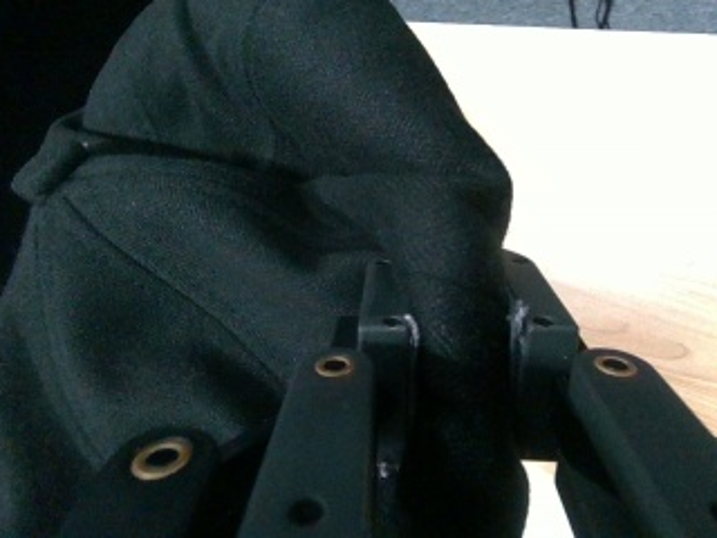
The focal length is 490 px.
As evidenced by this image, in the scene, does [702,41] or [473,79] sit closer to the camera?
[702,41]

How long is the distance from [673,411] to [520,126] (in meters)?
0.426

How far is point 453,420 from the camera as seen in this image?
3.17 inches

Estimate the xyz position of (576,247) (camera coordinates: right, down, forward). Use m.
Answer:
(0.178, -0.017, 0.382)

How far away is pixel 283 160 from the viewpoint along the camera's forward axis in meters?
0.162

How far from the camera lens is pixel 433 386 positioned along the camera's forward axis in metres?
0.082

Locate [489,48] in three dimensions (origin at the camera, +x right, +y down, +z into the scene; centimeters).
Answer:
(13.4, -22.6, 48.6)

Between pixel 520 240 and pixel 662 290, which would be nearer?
pixel 662 290

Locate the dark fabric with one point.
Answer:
(261,225)

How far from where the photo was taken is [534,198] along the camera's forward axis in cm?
41.5

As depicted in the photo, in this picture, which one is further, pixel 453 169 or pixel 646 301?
pixel 646 301

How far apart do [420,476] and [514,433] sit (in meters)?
0.018

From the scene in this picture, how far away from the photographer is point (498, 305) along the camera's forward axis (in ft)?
0.280

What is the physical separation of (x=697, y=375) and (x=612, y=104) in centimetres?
23.0

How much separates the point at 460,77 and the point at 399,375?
0.480m

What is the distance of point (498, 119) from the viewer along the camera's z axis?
0.457 meters

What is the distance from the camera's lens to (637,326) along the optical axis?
1.125ft

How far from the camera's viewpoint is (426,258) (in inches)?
3.45
